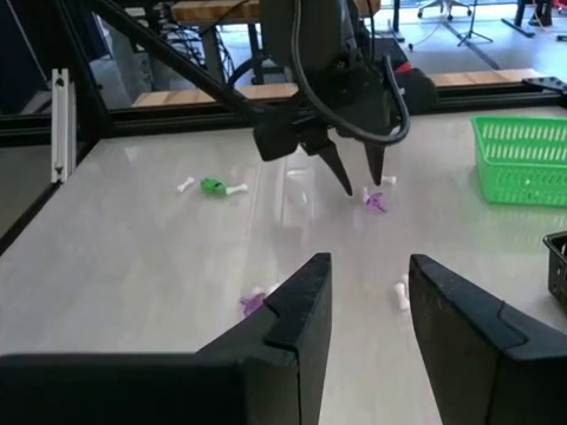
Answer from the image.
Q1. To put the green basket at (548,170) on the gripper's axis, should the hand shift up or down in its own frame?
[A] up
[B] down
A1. [B] down

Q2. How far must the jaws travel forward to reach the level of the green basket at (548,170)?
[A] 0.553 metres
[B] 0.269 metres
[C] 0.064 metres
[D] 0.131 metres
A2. [B] 0.269 metres

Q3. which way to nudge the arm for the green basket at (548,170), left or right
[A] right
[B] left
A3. [A] right

